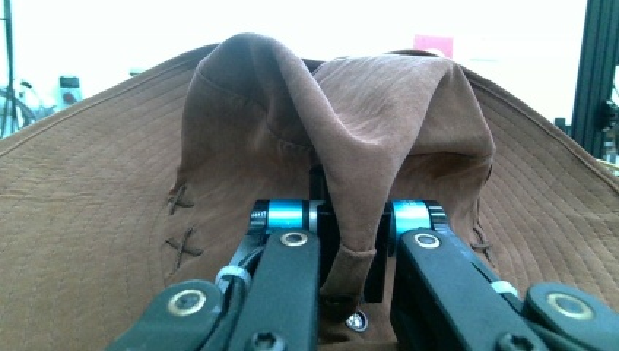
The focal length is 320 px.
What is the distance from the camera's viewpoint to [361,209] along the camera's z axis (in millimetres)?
82

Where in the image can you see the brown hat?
(365, 146)
